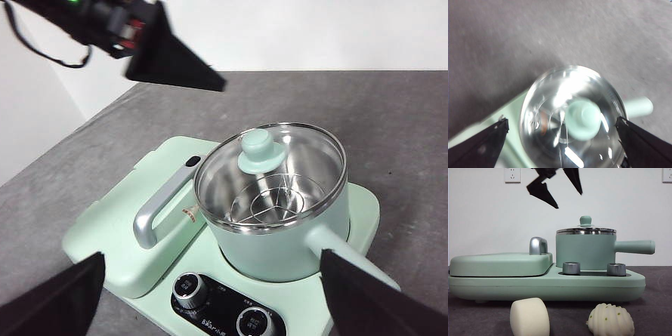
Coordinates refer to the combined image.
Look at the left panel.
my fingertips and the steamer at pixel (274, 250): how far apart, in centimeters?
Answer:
20.2 cm
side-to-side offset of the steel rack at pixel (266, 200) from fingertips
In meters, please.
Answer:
right 0.060 m
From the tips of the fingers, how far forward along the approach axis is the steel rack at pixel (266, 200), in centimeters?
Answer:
23.6 cm
